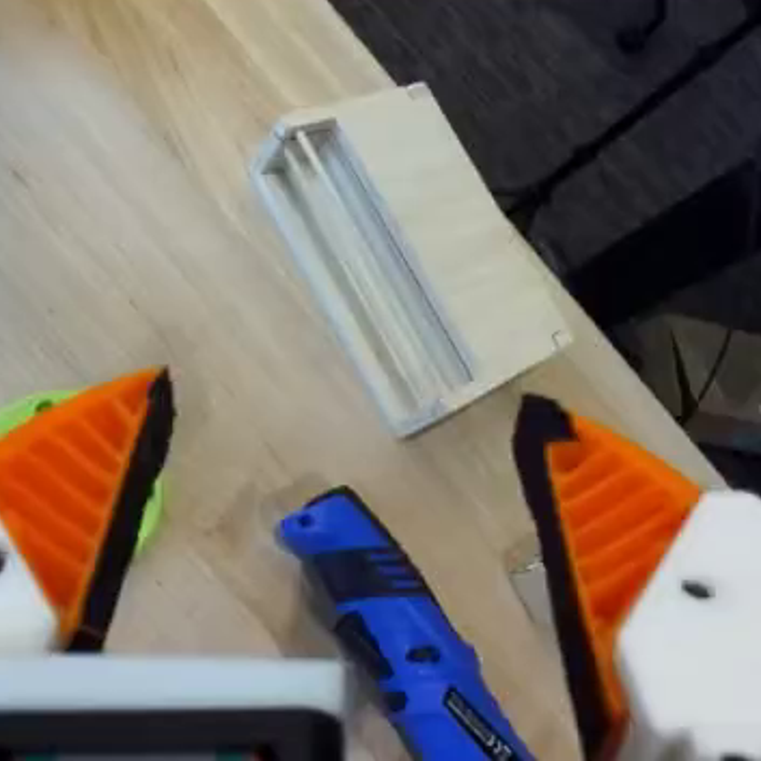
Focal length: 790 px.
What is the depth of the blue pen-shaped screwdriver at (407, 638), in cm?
38.3
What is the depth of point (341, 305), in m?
0.46
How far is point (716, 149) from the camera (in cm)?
228.8
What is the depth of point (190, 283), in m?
0.43
